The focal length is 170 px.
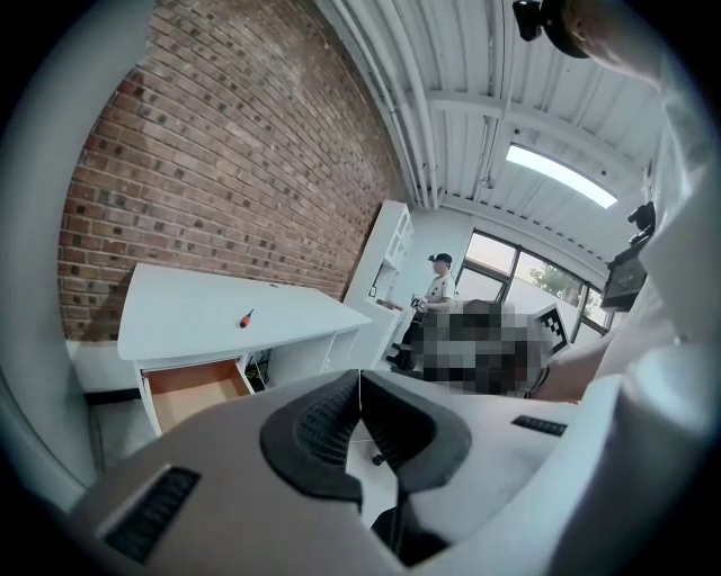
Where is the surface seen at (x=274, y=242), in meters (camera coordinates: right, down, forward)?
(-0.544, -0.300, 0.995)

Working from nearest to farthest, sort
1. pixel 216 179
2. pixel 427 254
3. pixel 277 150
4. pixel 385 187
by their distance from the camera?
1. pixel 216 179
2. pixel 277 150
3. pixel 385 187
4. pixel 427 254

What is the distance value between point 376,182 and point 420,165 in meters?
0.70

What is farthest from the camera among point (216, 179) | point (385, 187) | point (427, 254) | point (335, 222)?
point (427, 254)

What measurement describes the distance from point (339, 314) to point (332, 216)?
84.2 cm

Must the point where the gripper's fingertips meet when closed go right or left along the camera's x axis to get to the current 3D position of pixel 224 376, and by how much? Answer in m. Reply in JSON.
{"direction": "left", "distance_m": 0.468}

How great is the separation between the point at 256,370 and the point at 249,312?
33.97 inches

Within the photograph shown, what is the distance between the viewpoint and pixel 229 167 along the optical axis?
1.924 ft

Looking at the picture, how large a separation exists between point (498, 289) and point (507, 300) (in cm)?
25.6

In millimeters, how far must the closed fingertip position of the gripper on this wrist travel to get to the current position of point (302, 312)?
747

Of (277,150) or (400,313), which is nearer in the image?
(277,150)

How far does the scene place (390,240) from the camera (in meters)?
1.79

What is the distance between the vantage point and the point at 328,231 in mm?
1384

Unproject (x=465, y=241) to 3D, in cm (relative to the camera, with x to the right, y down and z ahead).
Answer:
(182.7, -84.0, 262.8)

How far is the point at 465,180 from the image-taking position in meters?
2.13

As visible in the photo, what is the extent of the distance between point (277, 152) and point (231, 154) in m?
0.27

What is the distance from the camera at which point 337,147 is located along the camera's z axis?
106.8 cm

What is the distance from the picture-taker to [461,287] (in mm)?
2804

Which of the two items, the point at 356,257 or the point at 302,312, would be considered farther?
the point at 356,257

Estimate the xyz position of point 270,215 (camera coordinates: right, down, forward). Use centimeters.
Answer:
(-52.8, -44.1, 89.8)

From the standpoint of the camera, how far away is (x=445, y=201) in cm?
270.0

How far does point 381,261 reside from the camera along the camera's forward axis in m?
1.81

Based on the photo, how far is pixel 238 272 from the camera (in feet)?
2.82

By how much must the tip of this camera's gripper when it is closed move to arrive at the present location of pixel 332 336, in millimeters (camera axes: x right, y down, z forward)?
(-160, 211, 815)

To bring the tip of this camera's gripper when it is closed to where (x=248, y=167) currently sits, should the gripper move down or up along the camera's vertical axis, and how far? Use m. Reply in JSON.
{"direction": "up", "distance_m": 0.676}

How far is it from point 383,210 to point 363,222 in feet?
0.98

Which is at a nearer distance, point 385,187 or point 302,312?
point 302,312
